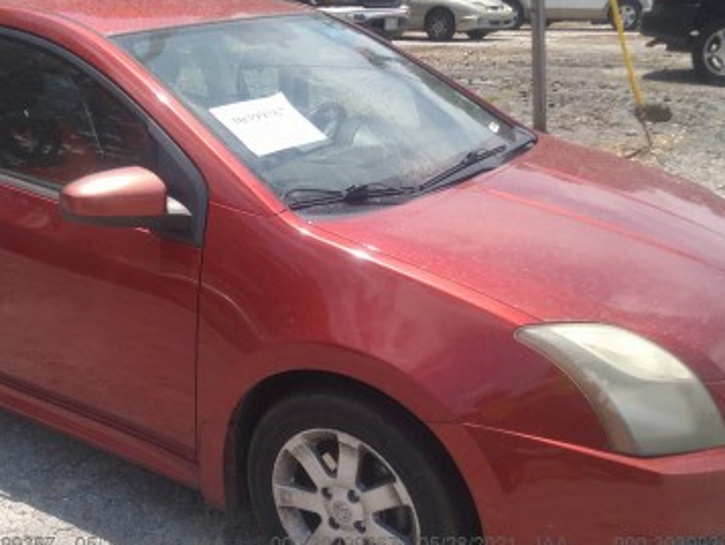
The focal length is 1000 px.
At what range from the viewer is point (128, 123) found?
9.68 ft

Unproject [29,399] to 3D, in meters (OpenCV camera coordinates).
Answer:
(-1.12, 0.43, 3.29)

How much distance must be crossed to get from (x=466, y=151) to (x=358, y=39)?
78 cm

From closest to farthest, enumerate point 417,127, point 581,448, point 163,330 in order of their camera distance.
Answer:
1. point 581,448
2. point 163,330
3. point 417,127

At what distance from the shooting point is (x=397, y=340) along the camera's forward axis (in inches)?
97.2

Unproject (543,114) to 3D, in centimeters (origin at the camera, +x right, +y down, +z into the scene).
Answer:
(127, -112, 733)

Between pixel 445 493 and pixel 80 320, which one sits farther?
pixel 80 320

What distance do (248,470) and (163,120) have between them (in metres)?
1.04

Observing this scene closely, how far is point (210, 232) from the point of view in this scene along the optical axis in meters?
2.75

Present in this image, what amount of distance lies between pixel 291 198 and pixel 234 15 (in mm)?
1055

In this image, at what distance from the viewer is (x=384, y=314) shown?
2502mm

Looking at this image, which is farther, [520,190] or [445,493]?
[520,190]

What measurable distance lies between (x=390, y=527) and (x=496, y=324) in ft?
2.11

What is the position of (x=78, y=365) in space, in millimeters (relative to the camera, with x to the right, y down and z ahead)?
(-898, 292, 3097)

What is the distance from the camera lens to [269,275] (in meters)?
2.65

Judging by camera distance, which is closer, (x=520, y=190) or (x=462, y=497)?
(x=462, y=497)

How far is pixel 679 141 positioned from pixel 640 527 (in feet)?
21.9

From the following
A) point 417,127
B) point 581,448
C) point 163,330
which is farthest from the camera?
point 417,127

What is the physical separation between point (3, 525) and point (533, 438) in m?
1.78

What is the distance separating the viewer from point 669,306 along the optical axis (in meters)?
2.60

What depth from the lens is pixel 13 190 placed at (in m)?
3.13

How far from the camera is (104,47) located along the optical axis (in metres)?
3.03

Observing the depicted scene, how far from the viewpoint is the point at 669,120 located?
9193 mm
